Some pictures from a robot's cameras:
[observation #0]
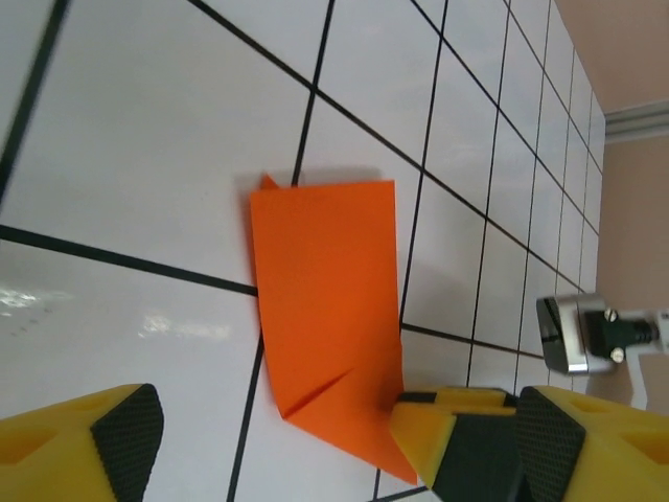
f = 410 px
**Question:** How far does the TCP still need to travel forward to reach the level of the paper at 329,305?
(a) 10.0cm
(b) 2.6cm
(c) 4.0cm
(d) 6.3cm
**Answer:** a

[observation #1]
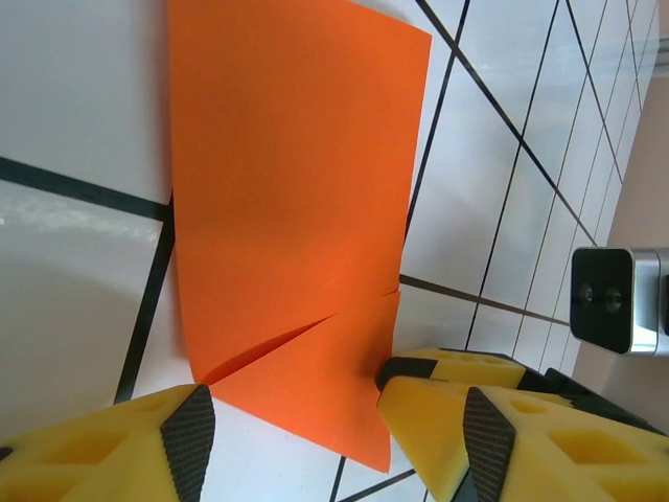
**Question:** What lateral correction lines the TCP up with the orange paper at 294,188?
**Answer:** left by 1.3cm

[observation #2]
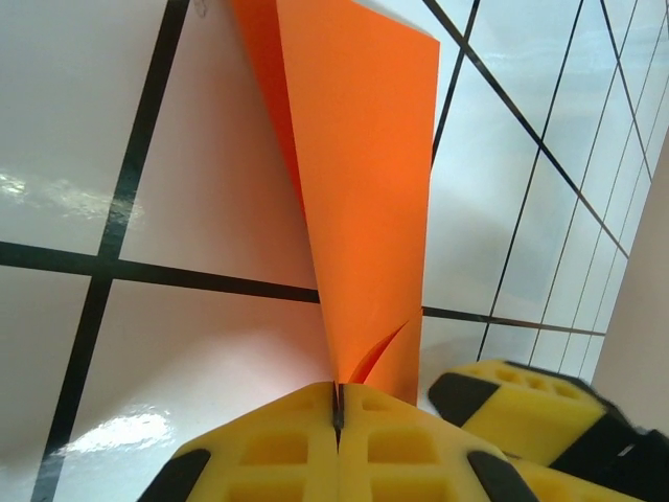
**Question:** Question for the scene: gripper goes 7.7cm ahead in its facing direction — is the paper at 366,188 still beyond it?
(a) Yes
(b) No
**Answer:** b

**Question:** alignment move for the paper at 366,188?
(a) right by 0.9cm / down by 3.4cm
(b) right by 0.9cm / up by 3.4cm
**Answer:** b

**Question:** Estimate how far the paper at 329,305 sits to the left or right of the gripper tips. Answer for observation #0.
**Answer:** left by 0.3cm

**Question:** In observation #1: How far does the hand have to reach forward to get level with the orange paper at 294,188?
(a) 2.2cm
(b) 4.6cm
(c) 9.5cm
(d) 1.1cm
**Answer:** b

